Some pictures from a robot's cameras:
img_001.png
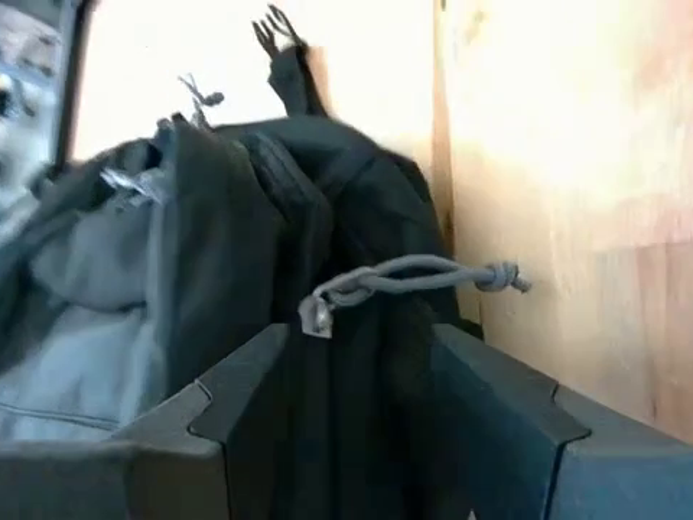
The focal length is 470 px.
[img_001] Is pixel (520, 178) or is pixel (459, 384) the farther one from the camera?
pixel (520, 178)

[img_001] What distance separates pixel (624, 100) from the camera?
approximately 6.5 inches

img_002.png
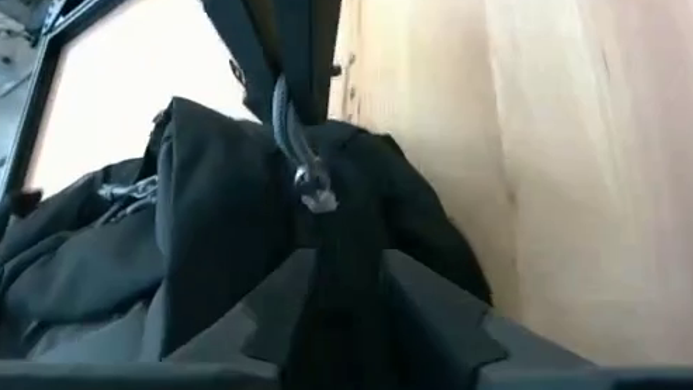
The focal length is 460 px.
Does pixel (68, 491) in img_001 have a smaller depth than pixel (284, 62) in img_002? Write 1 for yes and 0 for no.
1

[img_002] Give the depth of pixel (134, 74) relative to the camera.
approximately 18.8 inches

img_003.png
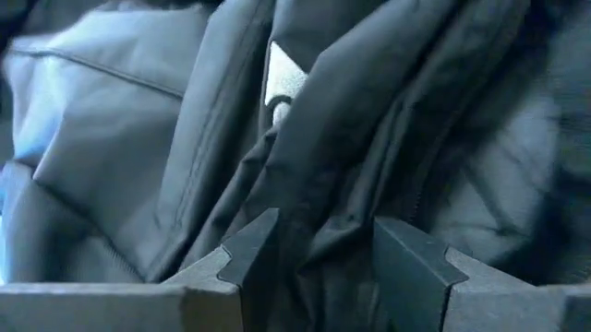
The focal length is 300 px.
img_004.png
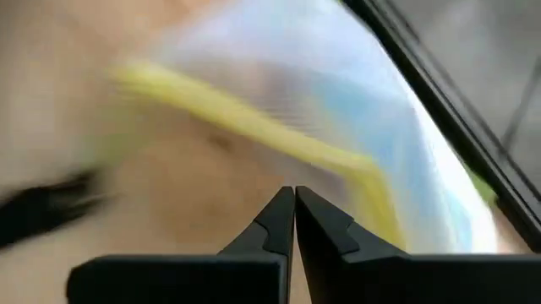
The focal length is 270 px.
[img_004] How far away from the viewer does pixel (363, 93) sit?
approximately 8.7 inches

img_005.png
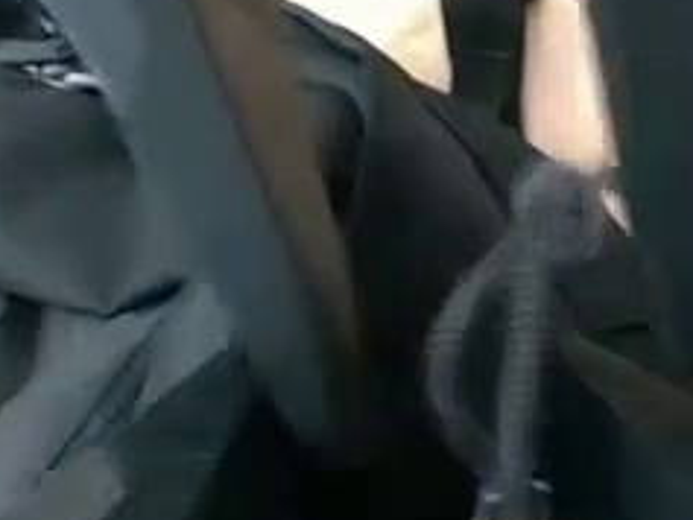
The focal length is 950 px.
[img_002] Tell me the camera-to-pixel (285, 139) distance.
approximately 4.4 inches

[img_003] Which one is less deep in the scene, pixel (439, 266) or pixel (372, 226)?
pixel (439, 266)

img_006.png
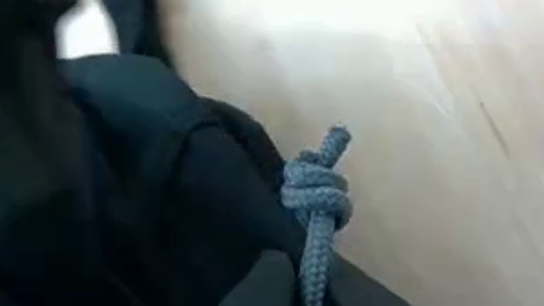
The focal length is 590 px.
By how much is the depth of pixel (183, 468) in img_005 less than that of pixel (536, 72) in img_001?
4.5 inches

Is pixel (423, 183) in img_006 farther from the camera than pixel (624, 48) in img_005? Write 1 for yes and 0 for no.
1

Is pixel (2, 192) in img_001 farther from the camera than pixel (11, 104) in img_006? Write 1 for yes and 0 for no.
1

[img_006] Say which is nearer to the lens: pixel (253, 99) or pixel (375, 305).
pixel (375, 305)

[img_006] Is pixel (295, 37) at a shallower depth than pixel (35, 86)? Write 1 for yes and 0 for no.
0

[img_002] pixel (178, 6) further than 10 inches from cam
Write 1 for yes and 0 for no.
1

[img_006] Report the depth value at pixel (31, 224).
approximately 4.5 inches

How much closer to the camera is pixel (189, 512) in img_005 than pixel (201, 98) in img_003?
2.6 inches

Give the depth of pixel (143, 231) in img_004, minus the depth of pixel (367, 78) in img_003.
3.0 inches

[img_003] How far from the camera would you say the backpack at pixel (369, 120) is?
approximately 3.7 inches

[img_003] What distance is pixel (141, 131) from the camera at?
approximately 6.2 inches

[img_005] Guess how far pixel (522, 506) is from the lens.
approximately 4.0 inches

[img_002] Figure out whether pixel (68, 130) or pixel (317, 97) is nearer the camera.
pixel (317, 97)

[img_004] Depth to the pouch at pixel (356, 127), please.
approximately 8.6 inches

